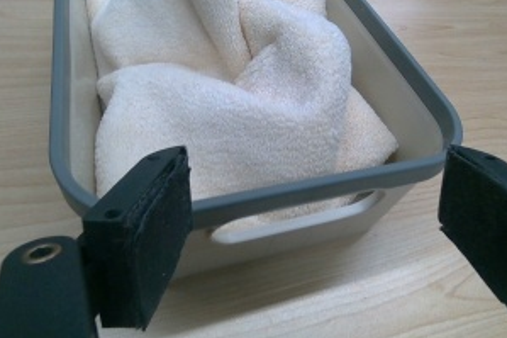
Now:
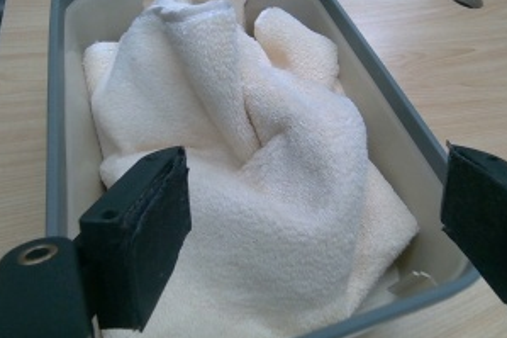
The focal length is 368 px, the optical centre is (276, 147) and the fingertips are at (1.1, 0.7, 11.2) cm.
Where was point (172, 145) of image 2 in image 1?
[169, 62]
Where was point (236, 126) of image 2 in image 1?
[231, 36]
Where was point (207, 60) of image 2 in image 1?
out of view
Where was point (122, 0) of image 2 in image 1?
out of view
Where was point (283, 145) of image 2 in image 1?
[274, 52]
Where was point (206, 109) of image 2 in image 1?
[203, 23]
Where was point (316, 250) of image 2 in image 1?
[302, 136]
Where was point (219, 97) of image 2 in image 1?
[216, 5]
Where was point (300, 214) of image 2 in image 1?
[288, 107]
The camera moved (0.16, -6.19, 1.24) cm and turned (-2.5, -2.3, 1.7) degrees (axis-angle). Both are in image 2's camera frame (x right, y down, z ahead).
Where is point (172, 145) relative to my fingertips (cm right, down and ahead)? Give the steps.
In image 1: (169, 62)
Lens distortion: small
Corrected for the turn = (169, 62) rotated by (2.5, 2.3, -1.7) degrees = (181, 49)
Disparity in y = 49 - 145 = -96 px
Pixels from centre = 49 - 147 = -98 px
Depth = (focal length × move down - pixels from centre × move ahead) / disparity = (368 × (-6.19) - (-98) × 1.24) / (-96) = (-2277.92 - (-121.52)) / (-96) = -2156.4 / (-96) = 22.5 cm
Right of the camera = (x - centre x) × depth / focal length = (172 - 276) × 22.5 / 368 = -6.4 cm
Down from the camera = (y - centre y) × depth / focal length = (145 - 147) × 22.5 / 368 = -0.1 cm
Offset = (right, down, depth) - fingertips = (-6.4, -0.1, 22.5) - (1.1, 0.7, 11.2) = (-7.5, -0.8, 11.3) cm
Between the fingers? no
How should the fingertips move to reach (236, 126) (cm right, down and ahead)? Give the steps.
In image 1: (231, 36)
Lens distortion: small
Corrected for the turn = (231, 36) rotated by (2.5, 2.3, -1.7) degrees = (242, 20)
Disparity in y = 20 - 126 = -106 px
Pixels from centre = 20 - 147 = -127 px
Depth = (focal length × move down - pixels from centre × move ahead) / disparity = (368 × (-6.19) - (-127) × 1.24) / (-106) = (-2277.92 - (-157.48)) / (-106) = -2120.44 / (-106) = 20.0 cm
Right of the camera = (x - centre x) × depth / focal length = (236 - 276) × 20.0 / 368 = -2.2 cm
Down from the camera = (y - centre y) × depth / focal length = (126 - 147) × 20.0 / 368 = -1.1 cm
Offset = (right, down, depth) - fingertips = (-2.2, -1.1, 20.0) - (1.1, 0.7, 11.2) = (-3.3, -1.8, 8.8) cm
Between the fingers? no
